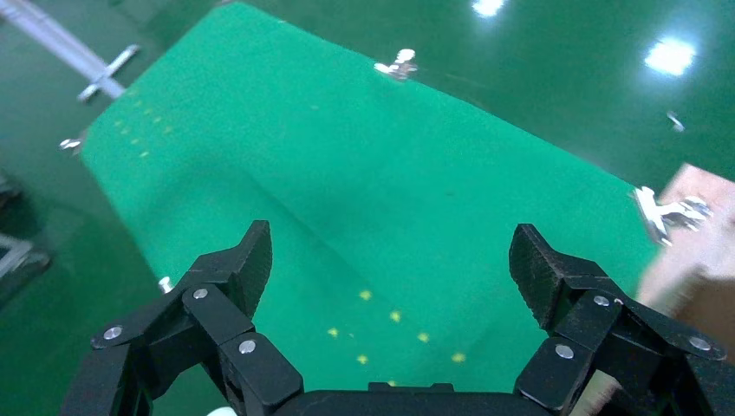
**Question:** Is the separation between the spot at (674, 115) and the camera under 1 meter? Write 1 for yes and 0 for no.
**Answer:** 1

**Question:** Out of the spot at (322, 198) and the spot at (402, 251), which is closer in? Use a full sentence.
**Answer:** Checking the spot at (322, 198) against the spot at (402, 251), the one with less depth is the spot at (402, 251).

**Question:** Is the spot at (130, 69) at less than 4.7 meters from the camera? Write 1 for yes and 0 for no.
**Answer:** 1

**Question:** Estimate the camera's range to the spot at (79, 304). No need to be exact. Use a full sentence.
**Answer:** In camera coordinates, the spot at (79, 304) has a depth of 1.66 meters.

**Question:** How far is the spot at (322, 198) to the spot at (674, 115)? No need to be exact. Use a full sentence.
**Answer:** The spot at (322, 198) and the spot at (674, 115) are 0.53 meters apart.

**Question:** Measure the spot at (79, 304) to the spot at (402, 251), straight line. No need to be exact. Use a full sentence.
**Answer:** The distance separating the spot at (79, 304) and the spot at (402, 251) is roughly 1.76 meters.

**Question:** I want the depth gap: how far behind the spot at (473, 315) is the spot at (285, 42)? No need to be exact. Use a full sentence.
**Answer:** The depth of the spot at (285, 42) exceeds that of the spot at (473, 315) by 0.37 meters.

